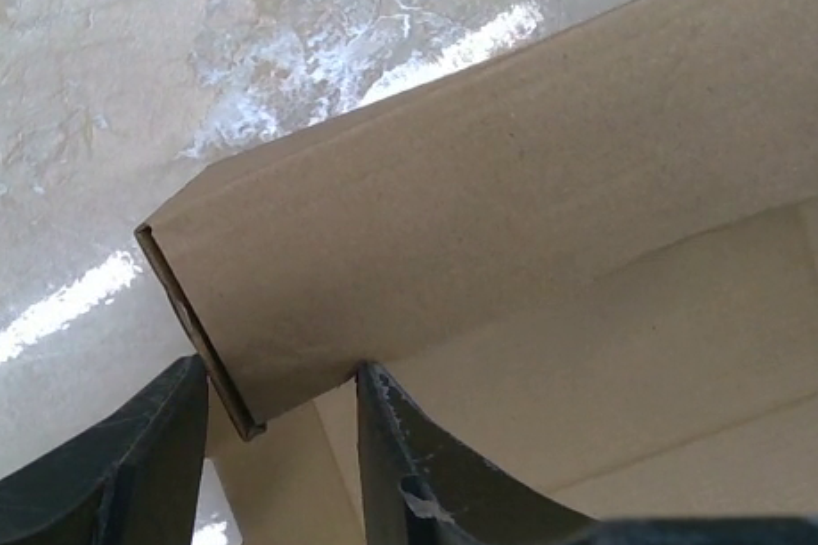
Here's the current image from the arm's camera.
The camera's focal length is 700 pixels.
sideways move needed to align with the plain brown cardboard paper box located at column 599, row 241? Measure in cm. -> Roughly 7 cm to the right.
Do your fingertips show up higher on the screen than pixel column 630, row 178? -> No.
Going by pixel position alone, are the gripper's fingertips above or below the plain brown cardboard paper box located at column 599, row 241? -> The gripper's fingertips appear below the plain brown cardboard paper box located at column 599, row 241 in the picture.
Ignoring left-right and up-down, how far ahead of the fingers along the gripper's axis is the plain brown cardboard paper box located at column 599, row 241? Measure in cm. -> I'd say 2 cm.
